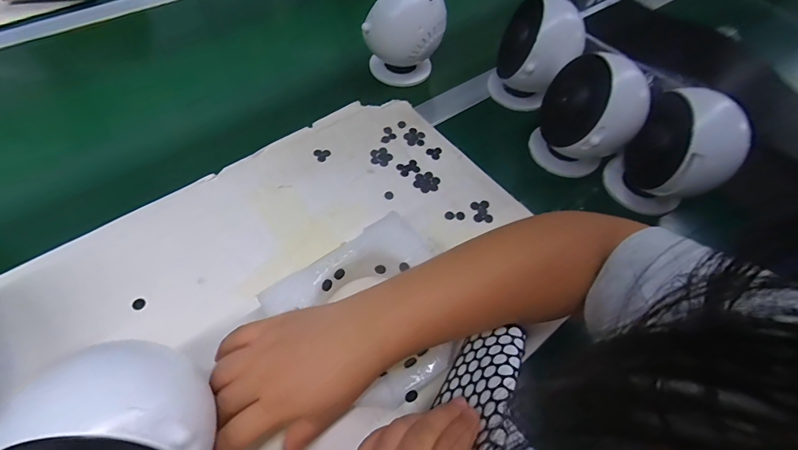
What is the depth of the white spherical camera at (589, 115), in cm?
43.3
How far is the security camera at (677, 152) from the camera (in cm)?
42.2
